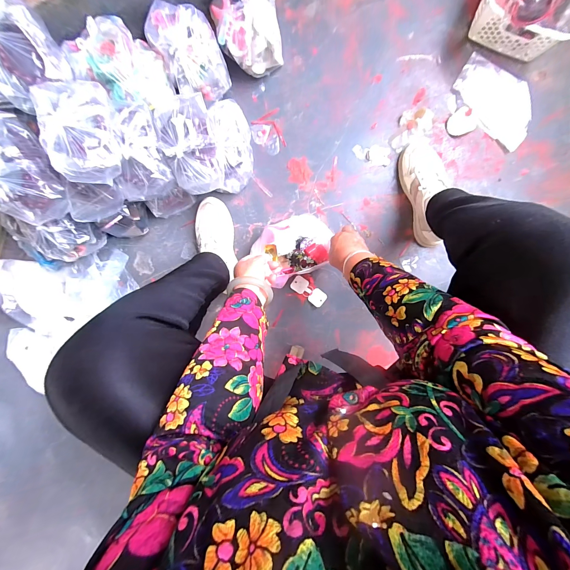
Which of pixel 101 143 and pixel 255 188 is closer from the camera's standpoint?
pixel 101 143

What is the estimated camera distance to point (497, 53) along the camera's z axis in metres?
0.629

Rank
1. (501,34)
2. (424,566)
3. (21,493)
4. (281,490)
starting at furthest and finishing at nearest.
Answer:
(21,493), (501,34), (281,490), (424,566)

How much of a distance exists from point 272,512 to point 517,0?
2.895 ft

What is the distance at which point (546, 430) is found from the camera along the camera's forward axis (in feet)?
0.509

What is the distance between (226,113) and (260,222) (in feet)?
0.814

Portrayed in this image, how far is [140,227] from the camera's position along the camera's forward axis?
666mm

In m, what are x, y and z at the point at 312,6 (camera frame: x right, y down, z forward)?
(0.065, -0.661, 0.636)

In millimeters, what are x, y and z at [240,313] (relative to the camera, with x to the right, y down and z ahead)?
(-63, 40, 379)

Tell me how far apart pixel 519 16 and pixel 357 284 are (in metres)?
0.635

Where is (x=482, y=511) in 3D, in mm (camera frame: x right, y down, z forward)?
(96, 110, 130)

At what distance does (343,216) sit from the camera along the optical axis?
685mm

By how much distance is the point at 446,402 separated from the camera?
197 mm

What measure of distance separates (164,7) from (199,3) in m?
0.088

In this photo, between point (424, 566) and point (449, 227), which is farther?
point (449, 227)

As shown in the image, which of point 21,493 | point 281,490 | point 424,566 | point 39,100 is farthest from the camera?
point 21,493

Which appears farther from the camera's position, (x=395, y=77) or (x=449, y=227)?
(x=395, y=77)

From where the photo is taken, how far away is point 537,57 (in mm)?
624

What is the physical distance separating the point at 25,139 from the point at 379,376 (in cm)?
72.8

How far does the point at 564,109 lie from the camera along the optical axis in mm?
642

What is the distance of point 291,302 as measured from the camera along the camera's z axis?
2.355 ft

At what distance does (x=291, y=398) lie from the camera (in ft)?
1.133

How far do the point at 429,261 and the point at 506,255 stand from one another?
1.314 feet
